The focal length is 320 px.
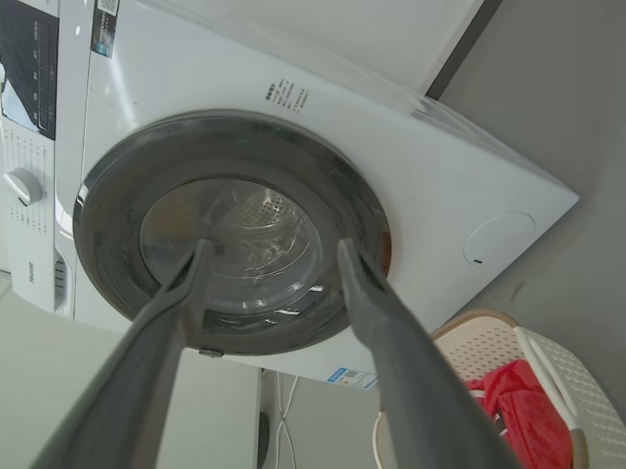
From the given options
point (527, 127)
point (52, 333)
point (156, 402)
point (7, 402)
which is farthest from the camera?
point (52, 333)

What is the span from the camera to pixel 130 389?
6.0 cm

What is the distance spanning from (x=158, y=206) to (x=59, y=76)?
0.651 ft

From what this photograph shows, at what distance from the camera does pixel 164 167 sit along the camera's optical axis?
1.265 feet

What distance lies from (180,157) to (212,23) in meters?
0.158

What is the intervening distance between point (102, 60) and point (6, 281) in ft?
4.527

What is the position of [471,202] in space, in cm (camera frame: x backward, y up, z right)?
(-50.3, 4.8, 22.9)

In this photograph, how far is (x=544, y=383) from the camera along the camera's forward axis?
1.197ft

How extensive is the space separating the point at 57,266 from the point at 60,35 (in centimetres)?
38.7

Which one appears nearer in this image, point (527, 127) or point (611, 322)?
point (611, 322)

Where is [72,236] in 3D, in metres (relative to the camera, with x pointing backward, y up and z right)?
(-0.474, -0.004, -0.391)

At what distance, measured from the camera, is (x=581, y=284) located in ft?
1.693

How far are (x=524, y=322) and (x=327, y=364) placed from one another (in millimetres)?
388

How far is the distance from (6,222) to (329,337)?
603mm

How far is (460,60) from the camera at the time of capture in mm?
933

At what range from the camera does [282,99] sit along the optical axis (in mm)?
379

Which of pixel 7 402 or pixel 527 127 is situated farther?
pixel 7 402

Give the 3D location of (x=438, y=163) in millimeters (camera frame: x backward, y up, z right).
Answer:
(-457, 95, 166)

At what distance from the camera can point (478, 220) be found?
52.5 cm

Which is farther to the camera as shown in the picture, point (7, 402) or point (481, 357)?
point (7, 402)

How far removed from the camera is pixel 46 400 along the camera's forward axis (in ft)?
3.115

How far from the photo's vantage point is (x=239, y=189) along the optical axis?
0.491 metres

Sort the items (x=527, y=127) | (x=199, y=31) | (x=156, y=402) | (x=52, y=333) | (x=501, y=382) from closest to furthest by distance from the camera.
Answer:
(x=156, y=402)
(x=199, y=31)
(x=501, y=382)
(x=527, y=127)
(x=52, y=333)
